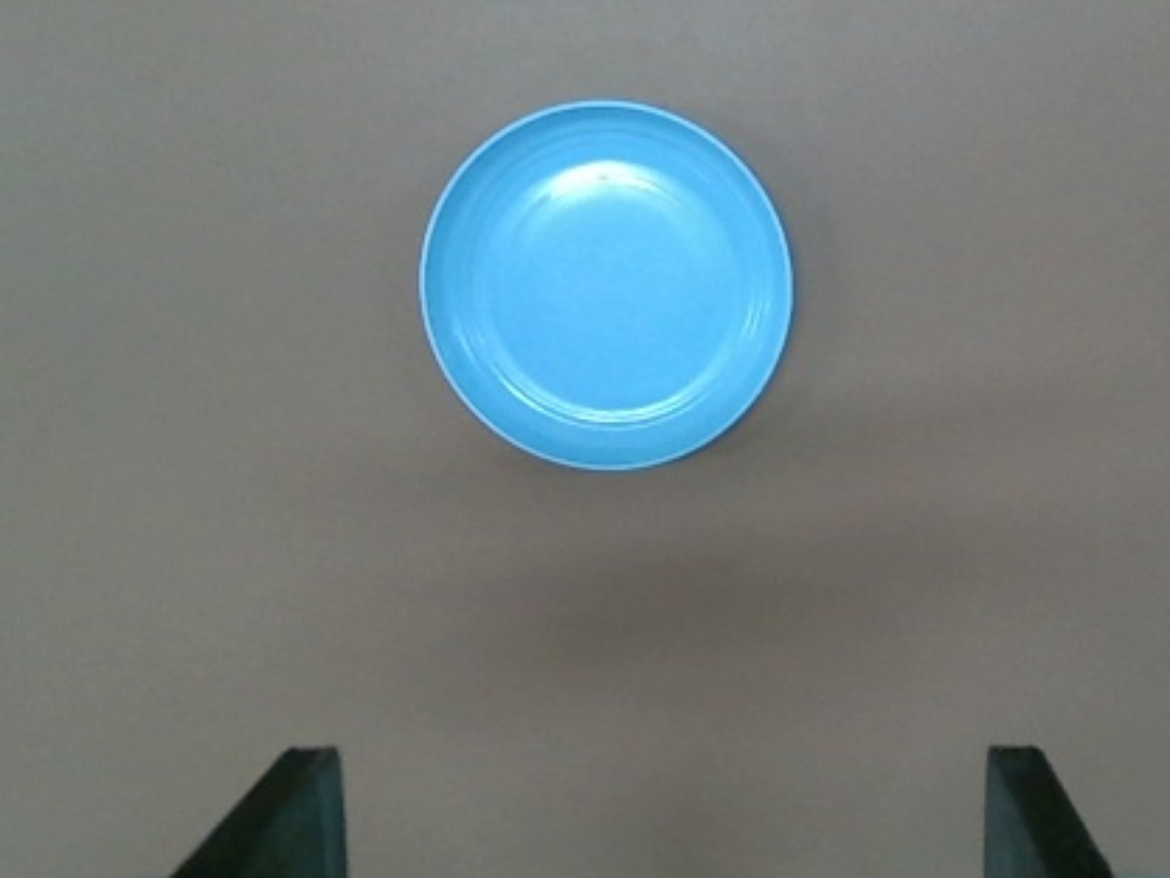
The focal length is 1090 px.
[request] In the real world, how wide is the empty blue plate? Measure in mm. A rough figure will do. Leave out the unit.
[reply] 198
